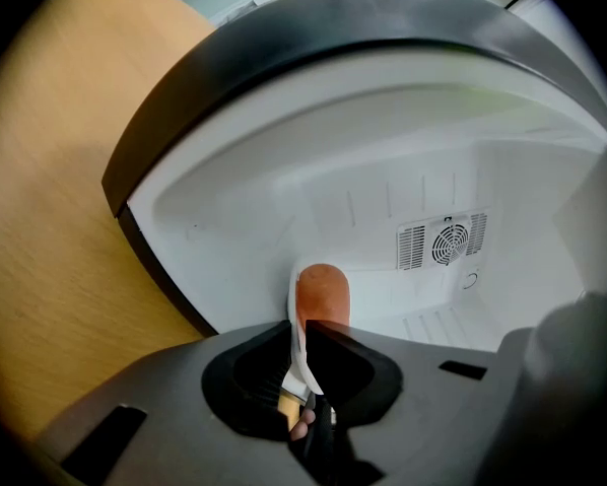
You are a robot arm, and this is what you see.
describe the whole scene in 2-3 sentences A wrist or hand-held camera looks past a dark gripper into an open white-lined compartment with a dark rim, which looks like a mini fridge or cooler. An orange-brown rounded item with a white edge is at the gripper's jaws, and a round fan vent with slots is visible on the inside wall. A light wood-look surface fills the left side.
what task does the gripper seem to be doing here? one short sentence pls It seems to be putting an item into a small open appliance or taking it out.
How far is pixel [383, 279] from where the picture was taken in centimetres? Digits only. 28.0
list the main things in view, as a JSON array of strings ["gripper", "orange-brown rounded item with a white edge", "open container with white interior and dark rim", "vent grille", "wood-look surface"]
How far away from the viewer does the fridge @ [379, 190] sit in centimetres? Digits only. 20.7
